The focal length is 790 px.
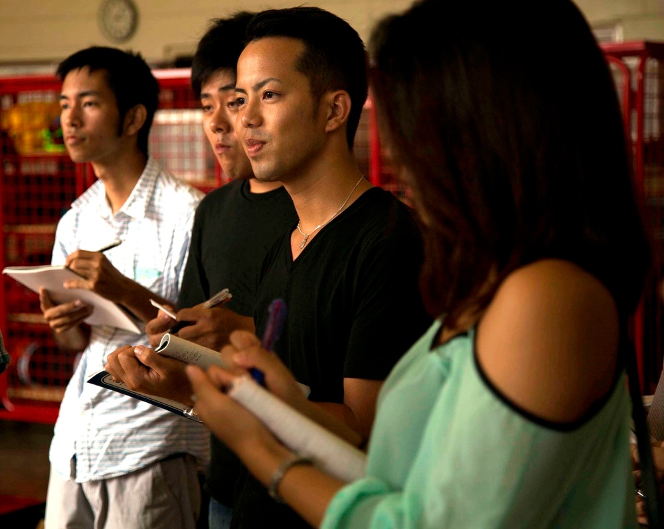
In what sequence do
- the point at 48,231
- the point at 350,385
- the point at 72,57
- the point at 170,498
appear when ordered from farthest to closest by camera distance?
the point at 48,231, the point at 72,57, the point at 170,498, the point at 350,385

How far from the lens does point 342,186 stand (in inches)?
62.3

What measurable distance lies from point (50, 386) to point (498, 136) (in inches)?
167

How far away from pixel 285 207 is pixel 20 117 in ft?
9.59

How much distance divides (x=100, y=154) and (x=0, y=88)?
2.06m

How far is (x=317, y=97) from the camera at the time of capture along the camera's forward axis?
1.62 meters

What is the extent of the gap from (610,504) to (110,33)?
8.86 metres

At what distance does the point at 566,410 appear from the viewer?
823 millimetres

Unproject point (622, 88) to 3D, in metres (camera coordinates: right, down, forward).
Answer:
(1.33, -0.81, 3.63)

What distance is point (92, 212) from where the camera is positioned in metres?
2.60

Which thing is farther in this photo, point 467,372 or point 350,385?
point 350,385

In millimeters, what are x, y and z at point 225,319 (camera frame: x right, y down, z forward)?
(-223, 115, 1664)

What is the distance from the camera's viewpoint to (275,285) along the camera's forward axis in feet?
5.25

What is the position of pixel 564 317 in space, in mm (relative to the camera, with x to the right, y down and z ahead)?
(238, 55, 815)

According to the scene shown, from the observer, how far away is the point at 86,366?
94.9 inches

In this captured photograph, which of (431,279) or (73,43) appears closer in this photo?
(431,279)

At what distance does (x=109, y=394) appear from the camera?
2309 millimetres

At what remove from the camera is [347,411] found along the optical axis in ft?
4.41

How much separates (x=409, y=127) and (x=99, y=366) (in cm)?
170

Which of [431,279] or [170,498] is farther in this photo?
[170,498]

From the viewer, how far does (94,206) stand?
2.61 meters

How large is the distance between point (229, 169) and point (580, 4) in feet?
20.2

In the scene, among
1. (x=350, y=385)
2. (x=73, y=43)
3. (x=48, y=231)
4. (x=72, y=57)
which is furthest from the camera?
(x=73, y=43)
